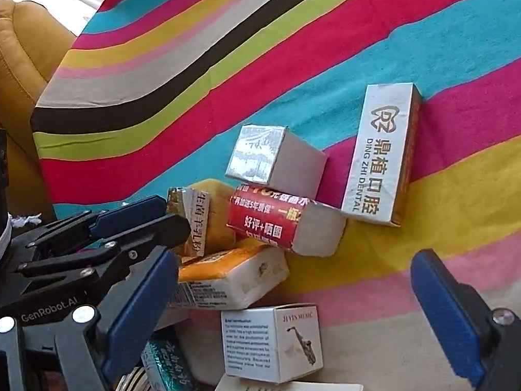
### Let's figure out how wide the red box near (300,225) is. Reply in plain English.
Side to side, the width of the red box near (300,225) is about 2.7 cm.

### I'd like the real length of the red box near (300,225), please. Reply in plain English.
At its longest, the red box near (300,225) measures roughly 6.6 cm.

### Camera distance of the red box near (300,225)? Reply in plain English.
Relative to the camera, the red box near (300,225) sits at a depth of 15.0 cm.

